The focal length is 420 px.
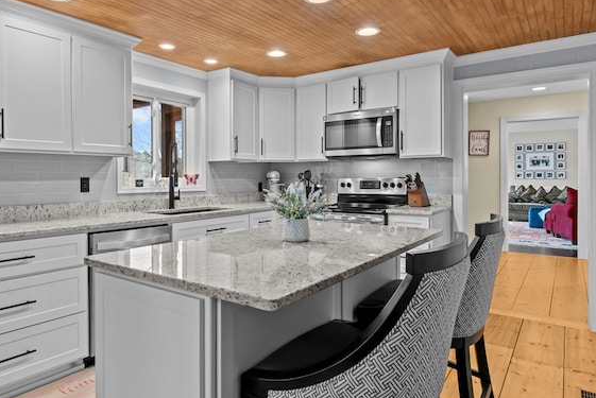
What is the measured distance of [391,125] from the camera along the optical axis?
3.98 m

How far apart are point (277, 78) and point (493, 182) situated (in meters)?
3.80

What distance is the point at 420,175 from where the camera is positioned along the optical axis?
422 centimetres

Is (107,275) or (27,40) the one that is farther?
(27,40)

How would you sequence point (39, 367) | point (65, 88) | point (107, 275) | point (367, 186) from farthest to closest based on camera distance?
1. point (367, 186)
2. point (65, 88)
3. point (39, 367)
4. point (107, 275)

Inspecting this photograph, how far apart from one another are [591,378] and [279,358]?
89.4 inches

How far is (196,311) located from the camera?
3.78ft

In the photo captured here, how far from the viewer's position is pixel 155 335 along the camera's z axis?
127 centimetres

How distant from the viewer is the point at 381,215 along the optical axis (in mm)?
3788

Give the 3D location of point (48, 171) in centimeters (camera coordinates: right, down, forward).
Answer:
(-184, -20, 301)

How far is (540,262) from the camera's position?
5.81 m

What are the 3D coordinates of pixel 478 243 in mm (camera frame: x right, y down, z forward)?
(683, 169, 1616)

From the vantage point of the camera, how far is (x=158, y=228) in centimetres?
301

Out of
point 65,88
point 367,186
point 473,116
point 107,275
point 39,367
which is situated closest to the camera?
point 107,275

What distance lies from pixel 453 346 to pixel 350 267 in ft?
1.94

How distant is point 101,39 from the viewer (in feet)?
9.86

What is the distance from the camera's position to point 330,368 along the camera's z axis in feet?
3.32

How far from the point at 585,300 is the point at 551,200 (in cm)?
734

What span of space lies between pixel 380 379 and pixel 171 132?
372 cm

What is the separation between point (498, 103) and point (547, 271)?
2.55 m

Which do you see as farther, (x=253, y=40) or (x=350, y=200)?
(x=350, y=200)

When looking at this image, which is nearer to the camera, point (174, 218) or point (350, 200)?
point (174, 218)

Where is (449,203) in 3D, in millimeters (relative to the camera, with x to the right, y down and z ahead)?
(1449, 40, 4061)
